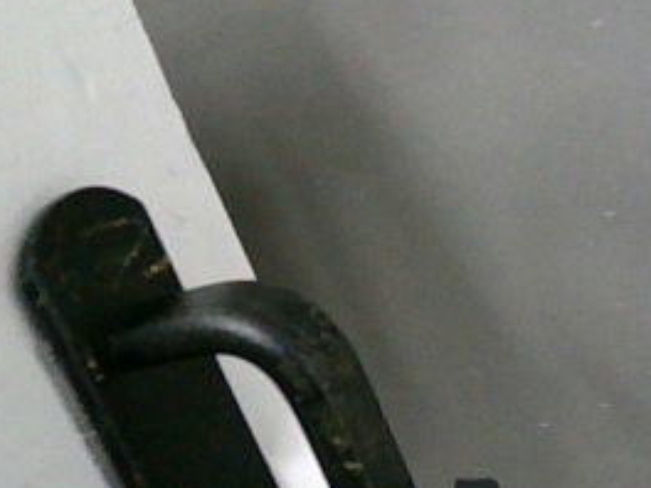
The estimated depth of point (16, 23) from the camera is 6.2 in.
The depth of point (647, 383) is 11.5 in.
Point (620, 62) lies at roughly 10.2 in from the camera.
From the viewpoint of this photo, point (146, 250) is 6.3 in away.
Comparing point (149, 378) with point (474, 97), the nearer to the camera is point (149, 378).
The distance from the camera to point (228, 131) is 12.5 in.
